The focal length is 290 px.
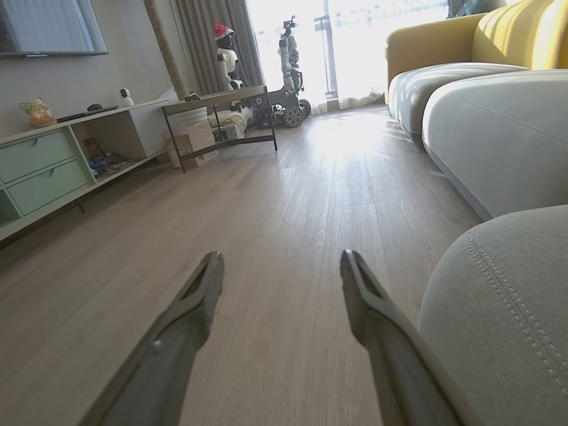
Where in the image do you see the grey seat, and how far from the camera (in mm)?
(540, 308), 222 mm

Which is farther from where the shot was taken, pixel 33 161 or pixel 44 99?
pixel 44 99

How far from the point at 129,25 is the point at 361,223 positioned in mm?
2568

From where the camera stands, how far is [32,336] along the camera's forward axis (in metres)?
0.792

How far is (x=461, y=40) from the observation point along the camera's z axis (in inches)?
82.73

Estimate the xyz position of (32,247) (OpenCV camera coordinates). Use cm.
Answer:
(-120.3, 16.6, 136.9)

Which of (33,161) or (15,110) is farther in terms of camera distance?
(15,110)

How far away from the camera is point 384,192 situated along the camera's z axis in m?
1.194

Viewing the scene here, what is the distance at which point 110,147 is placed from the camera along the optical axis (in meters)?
1.946

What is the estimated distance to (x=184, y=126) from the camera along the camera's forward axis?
2.038 metres

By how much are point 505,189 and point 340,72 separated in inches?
120.59

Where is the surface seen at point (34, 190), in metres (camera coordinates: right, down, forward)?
(-1.115, -0.102, 1.278)

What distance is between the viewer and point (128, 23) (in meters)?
2.333

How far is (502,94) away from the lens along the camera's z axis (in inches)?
31.12

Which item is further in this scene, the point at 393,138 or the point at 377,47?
the point at 377,47

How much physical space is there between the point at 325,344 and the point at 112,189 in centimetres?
201.0

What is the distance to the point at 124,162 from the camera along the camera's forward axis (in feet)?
6.194

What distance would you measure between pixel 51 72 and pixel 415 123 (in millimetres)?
2087
